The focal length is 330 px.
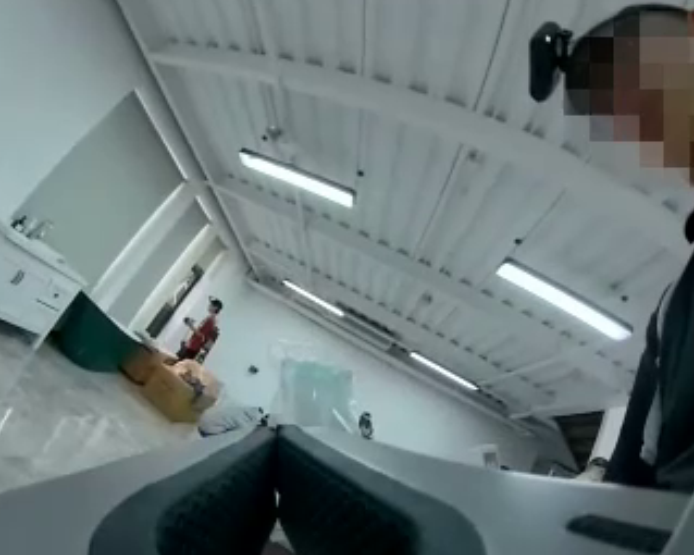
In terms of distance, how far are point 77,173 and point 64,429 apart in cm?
234.8

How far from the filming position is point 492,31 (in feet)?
4.683

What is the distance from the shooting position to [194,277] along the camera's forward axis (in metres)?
4.782

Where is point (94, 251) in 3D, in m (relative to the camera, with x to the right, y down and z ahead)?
(-2.805, -0.295, 2.979)

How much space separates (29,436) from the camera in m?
1.155

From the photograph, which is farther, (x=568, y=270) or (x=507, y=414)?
(x=507, y=414)

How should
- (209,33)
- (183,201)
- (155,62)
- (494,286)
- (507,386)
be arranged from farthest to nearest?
(507,386) → (183,201) → (494,286) → (155,62) → (209,33)

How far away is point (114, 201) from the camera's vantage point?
116.93 inches

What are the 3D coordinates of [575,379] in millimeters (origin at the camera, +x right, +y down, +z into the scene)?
(3045, 1320, 3977)

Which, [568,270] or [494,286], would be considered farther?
[494,286]

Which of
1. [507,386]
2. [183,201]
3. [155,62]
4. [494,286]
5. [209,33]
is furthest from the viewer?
[507,386]

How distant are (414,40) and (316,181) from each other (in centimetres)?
135.5

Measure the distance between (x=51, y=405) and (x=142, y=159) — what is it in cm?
276.0

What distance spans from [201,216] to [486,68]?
4263 mm

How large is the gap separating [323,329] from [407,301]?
156.2 centimetres

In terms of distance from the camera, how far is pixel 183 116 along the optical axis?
9.984 feet

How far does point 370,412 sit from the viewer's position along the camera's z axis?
4.983 m

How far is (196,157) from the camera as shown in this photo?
12.369 feet

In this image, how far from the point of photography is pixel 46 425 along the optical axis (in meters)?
1.362

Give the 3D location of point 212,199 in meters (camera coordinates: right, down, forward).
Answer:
(-1.945, -1.164, 4.424)

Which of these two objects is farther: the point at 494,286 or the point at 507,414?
the point at 507,414

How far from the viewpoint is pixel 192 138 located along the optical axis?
331.2cm

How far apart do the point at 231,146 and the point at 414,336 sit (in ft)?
12.215
